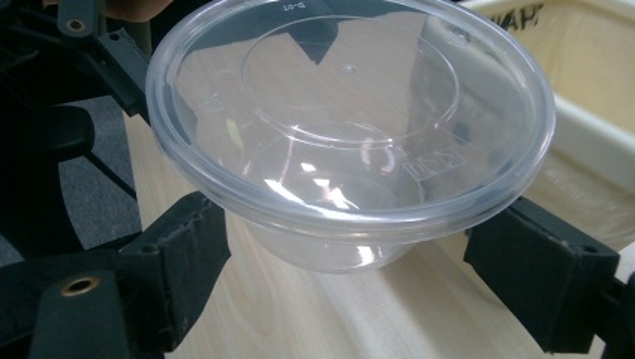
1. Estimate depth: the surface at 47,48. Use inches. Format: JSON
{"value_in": 4}
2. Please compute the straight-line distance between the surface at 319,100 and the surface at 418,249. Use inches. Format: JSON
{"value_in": 7}
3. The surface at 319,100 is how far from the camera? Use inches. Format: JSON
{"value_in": 5}
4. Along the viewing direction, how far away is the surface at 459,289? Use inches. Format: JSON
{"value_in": 9}
